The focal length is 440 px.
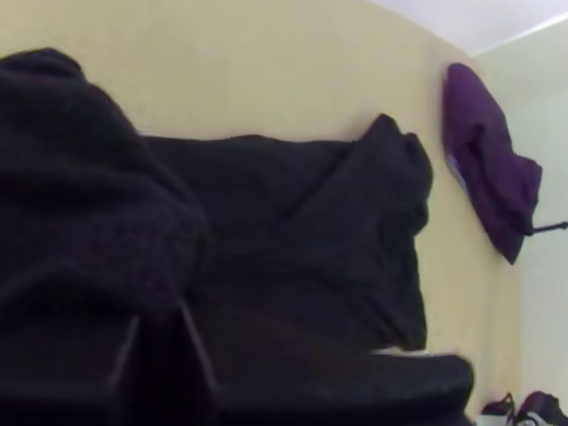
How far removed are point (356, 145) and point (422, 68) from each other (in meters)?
0.294

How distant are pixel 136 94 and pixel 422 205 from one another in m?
0.361

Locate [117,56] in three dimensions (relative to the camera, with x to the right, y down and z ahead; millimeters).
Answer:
(-117, -114, 287)

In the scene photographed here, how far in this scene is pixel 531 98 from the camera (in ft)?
5.849

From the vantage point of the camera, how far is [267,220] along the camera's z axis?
1.138 ft

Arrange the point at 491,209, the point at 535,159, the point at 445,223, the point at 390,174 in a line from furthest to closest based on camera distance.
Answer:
1. the point at 535,159
2. the point at 491,209
3. the point at 445,223
4. the point at 390,174

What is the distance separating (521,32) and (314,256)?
42.38 inches

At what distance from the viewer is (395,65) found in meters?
0.575

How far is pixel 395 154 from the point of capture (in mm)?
481

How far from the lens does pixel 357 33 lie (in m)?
0.520

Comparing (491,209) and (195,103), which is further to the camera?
(491,209)

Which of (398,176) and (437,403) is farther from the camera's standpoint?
(398,176)

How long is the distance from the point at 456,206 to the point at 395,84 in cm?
21.1

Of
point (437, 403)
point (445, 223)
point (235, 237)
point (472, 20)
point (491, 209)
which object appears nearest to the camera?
point (437, 403)

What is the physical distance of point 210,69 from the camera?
1.132ft

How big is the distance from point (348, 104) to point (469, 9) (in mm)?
630

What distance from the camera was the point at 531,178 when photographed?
739 mm

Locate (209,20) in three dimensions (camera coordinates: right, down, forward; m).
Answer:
(-0.059, -0.167, 0.353)

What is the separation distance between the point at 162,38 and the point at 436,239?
43.5 centimetres

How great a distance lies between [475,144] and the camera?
60.3 centimetres

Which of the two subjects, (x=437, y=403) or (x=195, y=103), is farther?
(x=195, y=103)

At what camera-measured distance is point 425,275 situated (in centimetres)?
53.9

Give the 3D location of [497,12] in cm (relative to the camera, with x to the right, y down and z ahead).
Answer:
(55.0, -44.9, 89.3)
